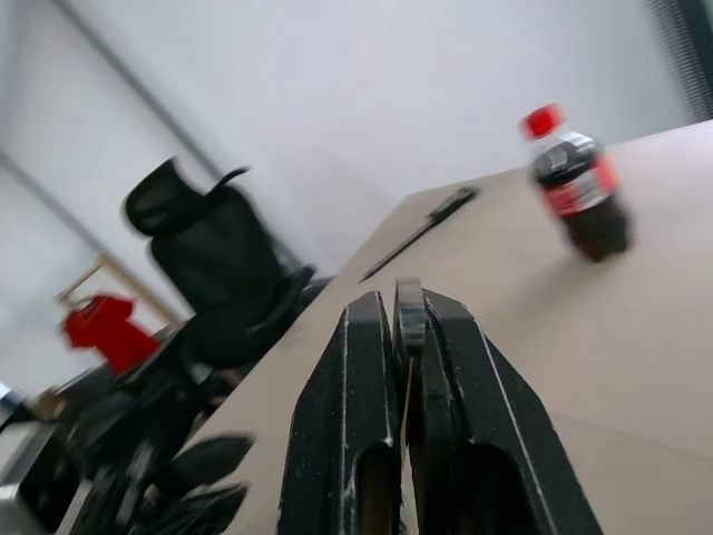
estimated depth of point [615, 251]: 15.6 inches.
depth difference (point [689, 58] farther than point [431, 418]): 22.2 inches.
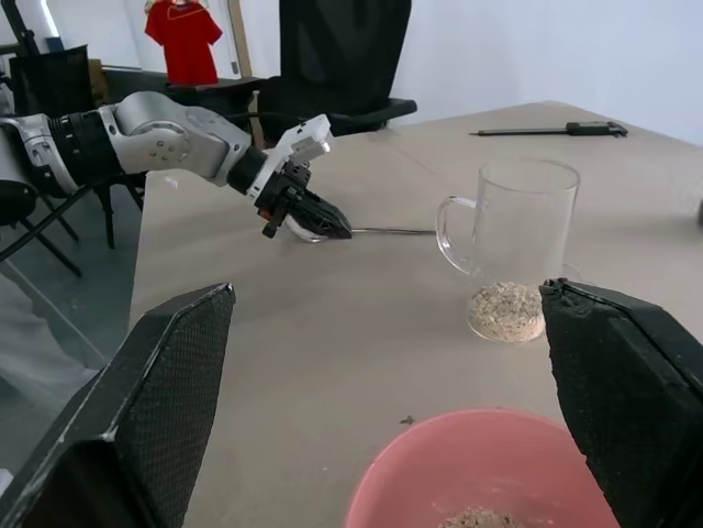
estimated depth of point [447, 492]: 8.7 inches.
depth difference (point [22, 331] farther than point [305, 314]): 22.1 inches.
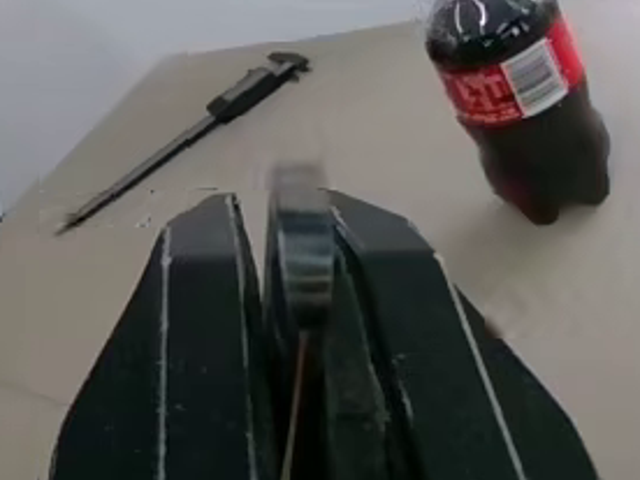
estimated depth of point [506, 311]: 16.9 inches.
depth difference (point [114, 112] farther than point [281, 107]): 6.0 inches.
